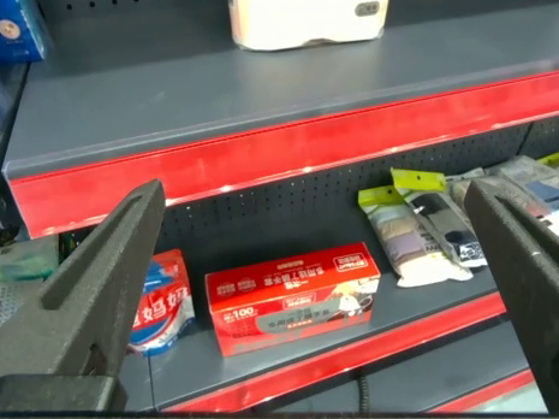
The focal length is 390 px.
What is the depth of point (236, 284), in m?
0.527
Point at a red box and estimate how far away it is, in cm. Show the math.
Position in the image: (291, 296)
Endpoints: (211, 316), (379, 274)
Apparent size = √((379 − 211)² + (316 − 274)²) = 173 px
Real size ≈ 23.1 cm
Distance from the camera = focal length × real size / apparent size = 390 × 23.1 / 173 = 52.1 cm
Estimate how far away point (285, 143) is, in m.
0.287
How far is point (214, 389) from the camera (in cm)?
54.3
